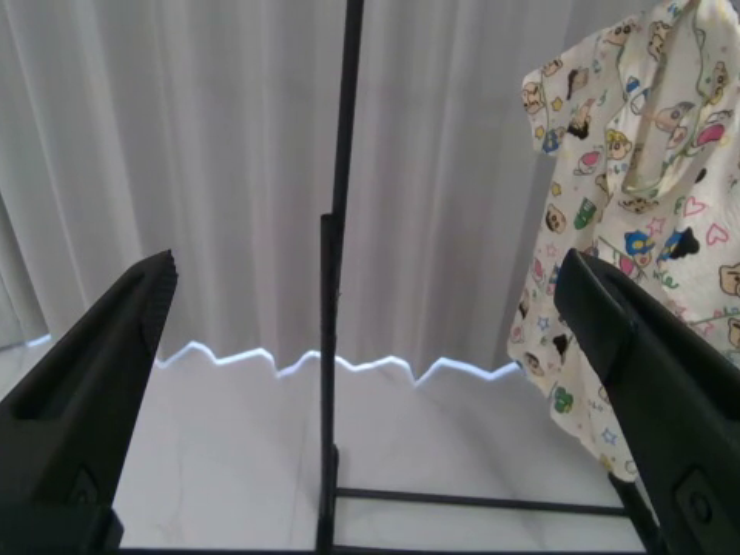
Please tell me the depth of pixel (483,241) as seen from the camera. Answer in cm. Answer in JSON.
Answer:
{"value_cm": 140.2}
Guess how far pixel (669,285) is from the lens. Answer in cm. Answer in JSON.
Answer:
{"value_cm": 66.4}
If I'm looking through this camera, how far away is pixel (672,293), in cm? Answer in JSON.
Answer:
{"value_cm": 65.5}
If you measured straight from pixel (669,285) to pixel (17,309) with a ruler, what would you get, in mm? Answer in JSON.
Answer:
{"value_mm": 1597}
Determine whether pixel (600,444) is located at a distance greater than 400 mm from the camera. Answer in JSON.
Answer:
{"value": true}
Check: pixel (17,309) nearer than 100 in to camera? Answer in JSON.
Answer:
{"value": true}
